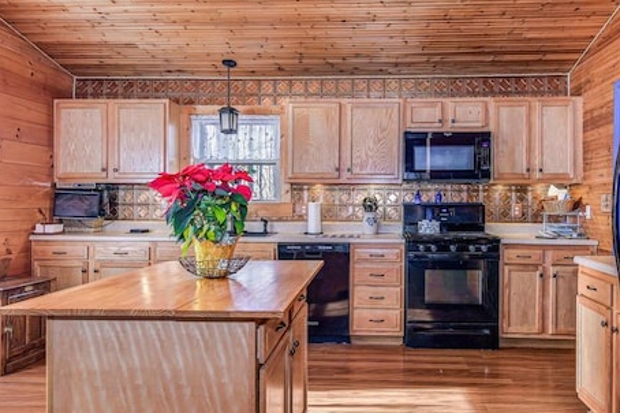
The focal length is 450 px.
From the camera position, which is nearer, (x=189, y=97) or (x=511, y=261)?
(x=511, y=261)

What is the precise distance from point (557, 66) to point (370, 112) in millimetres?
1922

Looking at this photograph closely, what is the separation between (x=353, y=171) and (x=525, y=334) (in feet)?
7.02

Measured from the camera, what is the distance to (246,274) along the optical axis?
2.18 meters

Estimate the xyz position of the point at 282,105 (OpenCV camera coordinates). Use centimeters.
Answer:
(-27, -102, 462)

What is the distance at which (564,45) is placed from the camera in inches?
152

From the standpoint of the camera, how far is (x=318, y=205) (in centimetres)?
444

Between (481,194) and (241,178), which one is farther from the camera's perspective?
(481,194)

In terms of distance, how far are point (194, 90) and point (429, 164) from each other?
2.62 m

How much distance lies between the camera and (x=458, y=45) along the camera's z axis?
13.1 feet

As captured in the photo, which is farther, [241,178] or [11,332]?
[11,332]

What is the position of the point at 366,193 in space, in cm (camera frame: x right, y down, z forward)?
(59, -13, 458)

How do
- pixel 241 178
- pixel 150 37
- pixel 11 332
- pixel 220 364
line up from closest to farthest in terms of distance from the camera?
pixel 220 364, pixel 241 178, pixel 11 332, pixel 150 37

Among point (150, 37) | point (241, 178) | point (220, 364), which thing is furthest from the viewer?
point (150, 37)

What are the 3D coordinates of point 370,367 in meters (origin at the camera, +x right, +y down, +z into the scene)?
(0.48, 1.24, 3.46)

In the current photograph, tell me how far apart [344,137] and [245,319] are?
3043mm

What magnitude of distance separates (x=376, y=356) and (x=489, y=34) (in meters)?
2.94

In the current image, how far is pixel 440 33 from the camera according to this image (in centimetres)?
383

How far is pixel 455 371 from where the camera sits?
332 centimetres

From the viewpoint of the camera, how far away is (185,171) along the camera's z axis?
189 cm

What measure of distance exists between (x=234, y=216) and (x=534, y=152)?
3288mm

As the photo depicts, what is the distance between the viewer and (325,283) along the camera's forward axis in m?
4.06

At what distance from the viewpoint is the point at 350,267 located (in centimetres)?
406
